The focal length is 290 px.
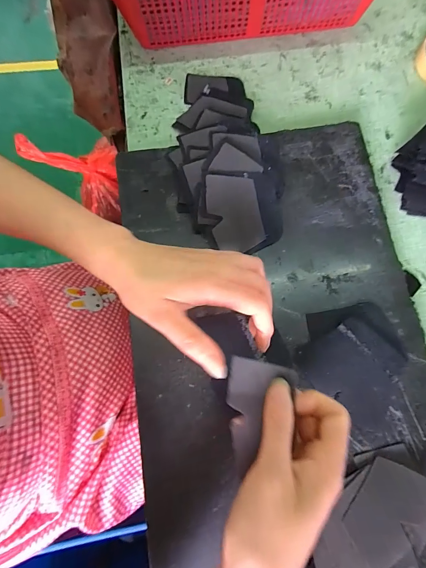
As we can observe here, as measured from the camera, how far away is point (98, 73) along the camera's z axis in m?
0.40

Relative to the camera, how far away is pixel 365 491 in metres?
0.26

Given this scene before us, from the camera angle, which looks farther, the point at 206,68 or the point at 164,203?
the point at 206,68

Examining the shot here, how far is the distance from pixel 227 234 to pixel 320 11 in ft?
1.11

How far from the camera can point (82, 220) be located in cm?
23.8

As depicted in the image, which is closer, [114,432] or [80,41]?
[114,432]

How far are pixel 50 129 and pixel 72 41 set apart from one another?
118.4cm

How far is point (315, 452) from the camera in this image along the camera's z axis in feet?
0.65

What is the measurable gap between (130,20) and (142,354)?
39.7cm

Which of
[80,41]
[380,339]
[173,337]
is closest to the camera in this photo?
[173,337]

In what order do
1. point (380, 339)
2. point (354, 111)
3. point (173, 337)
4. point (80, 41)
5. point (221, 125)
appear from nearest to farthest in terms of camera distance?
point (173, 337) < point (380, 339) < point (221, 125) < point (354, 111) < point (80, 41)

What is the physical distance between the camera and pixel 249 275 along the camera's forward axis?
0.805 feet

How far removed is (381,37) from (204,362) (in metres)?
0.52

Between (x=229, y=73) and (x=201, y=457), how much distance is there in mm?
463

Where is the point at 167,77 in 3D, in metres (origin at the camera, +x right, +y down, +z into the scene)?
(-0.062, -0.284, 0.383)

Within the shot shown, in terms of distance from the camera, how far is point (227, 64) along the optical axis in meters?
0.38

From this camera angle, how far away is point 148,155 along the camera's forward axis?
340 millimetres

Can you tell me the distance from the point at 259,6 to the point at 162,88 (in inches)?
6.24

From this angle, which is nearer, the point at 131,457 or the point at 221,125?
the point at 221,125

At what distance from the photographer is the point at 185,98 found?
37.4 cm

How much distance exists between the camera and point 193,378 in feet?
0.97

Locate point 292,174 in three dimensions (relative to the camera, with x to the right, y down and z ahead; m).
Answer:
(0.094, -0.129, 0.324)

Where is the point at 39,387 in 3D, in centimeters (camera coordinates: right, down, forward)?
(-17.8, 10.6, 32.6)
